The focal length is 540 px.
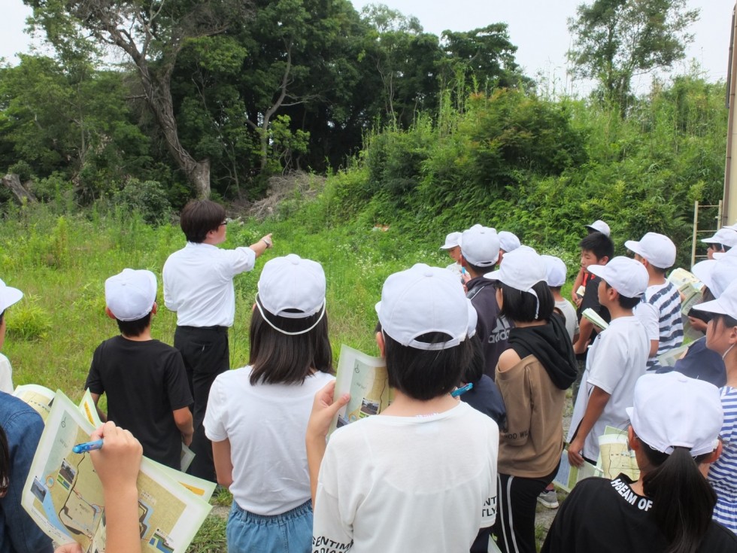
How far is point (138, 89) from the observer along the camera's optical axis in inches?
900

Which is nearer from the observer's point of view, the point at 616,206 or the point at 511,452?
the point at 511,452

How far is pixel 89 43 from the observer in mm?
20203

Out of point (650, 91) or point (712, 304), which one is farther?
point (650, 91)

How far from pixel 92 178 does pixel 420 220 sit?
1454cm

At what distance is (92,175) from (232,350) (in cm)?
1822

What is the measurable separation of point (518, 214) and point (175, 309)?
8264 mm

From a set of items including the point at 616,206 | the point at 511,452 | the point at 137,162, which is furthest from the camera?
the point at 137,162

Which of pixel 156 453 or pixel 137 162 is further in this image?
pixel 137 162

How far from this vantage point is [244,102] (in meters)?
24.6

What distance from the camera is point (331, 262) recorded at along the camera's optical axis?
33.3 feet

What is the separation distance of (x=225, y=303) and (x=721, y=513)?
3.17 meters

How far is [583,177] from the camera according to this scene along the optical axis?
418 inches

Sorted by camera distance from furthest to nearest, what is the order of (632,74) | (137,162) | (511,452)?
(137,162), (632,74), (511,452)

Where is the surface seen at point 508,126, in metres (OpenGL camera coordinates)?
(2.96, 3.19, -11.35)

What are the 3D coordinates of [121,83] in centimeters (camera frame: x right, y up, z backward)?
(-996, 780, -2161)

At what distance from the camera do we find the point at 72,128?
21.3m

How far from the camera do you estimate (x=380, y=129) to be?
25.3 meters

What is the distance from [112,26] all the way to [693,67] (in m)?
19.8

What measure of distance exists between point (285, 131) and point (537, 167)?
15716 millimetres

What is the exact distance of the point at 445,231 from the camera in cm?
1191

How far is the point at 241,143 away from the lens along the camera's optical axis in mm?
24406

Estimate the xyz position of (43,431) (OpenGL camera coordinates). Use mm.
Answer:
(-877, -418, -1444)
